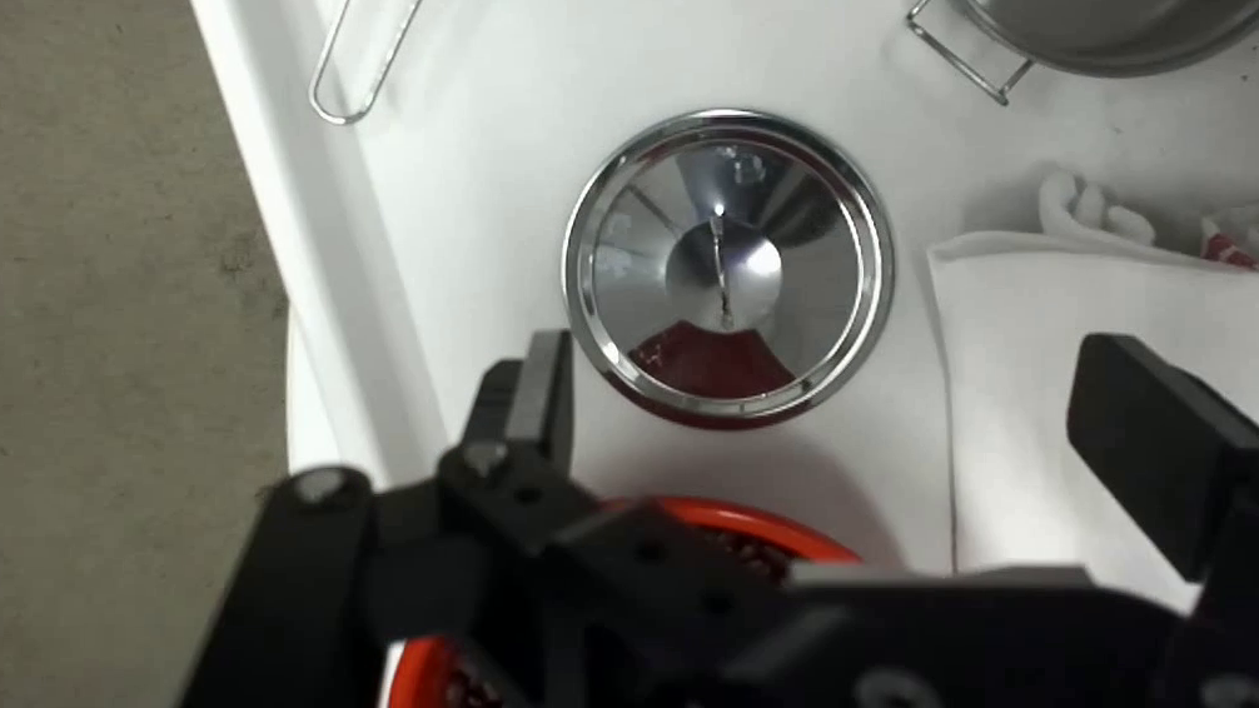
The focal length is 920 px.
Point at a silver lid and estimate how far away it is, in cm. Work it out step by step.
Location: (725, 255)
Endpoints: (582, 196), (871, 341)
Size in pixels = √((871 - 582)² + (341 - 196)²) = 323 px
True size ≈ 9.8 cm
Distance from the camera = focal length × true size / size in pixels = 920 × 9.8 / 323 = 27.9 cm
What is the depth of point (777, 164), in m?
0.270
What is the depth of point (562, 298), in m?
0.294
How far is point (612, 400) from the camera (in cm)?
29.9
